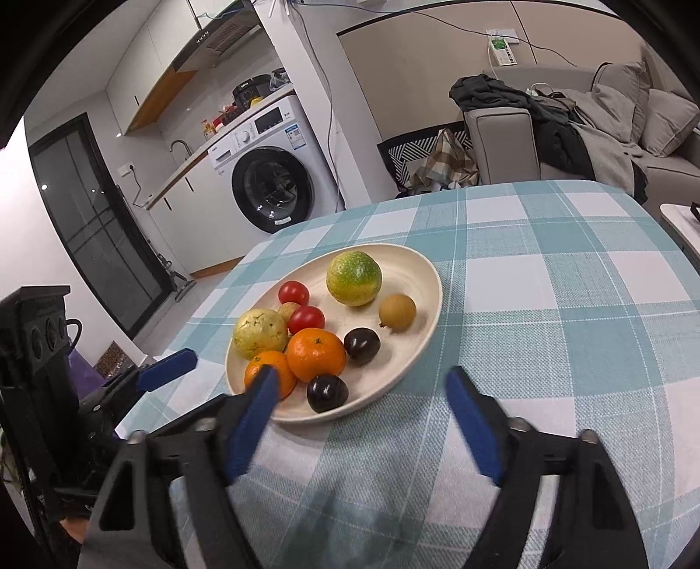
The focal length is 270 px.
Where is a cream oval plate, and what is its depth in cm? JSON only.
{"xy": [409, 273], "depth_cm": 23.8}
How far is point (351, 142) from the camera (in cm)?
106.6
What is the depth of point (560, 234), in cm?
21.5
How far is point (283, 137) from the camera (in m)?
1.013
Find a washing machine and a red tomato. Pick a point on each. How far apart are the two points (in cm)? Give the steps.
Washing machine: pixel (263, 178), depth ≈ 133.2 cm
Red tomato: pixel (307, 317), depth ≈ 21.7 cm
Gap in the image plane ≈ 88.3 cm
Depth gap = 133.2 − 21.7 = 111.5 cm
Total distance = √(gap in the image plane² + depth gap²) = √(88.3² + 111.5²) = 142.2 cm
